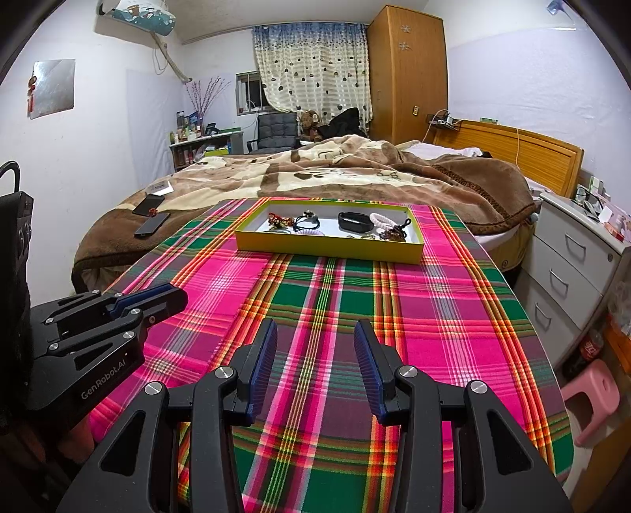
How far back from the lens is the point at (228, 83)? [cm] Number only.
210.8

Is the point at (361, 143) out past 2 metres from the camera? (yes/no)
no

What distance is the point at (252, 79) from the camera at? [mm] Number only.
2144

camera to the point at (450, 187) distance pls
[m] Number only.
0.831

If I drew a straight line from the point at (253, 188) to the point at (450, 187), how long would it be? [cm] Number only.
78.8

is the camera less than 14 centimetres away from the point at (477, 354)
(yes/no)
no

